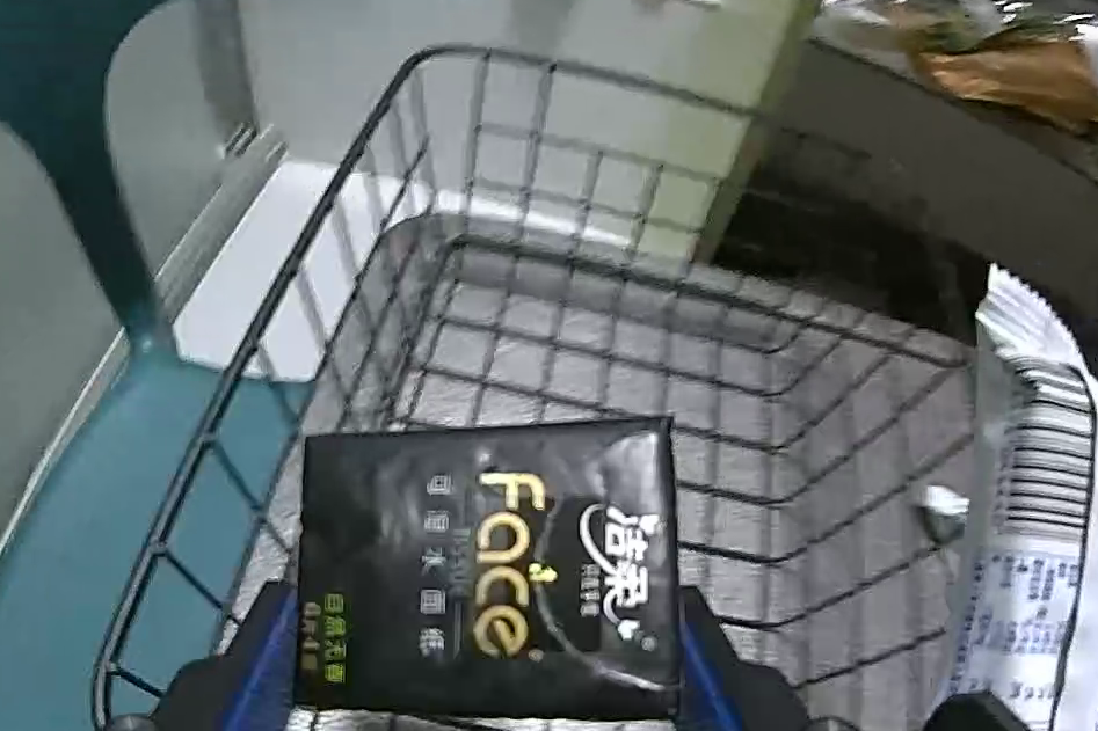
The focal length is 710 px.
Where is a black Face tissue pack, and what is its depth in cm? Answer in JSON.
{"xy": [489, 567], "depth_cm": 11.2}
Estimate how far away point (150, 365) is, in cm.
36.8
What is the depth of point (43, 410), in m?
0.73
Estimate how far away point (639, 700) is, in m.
0.10
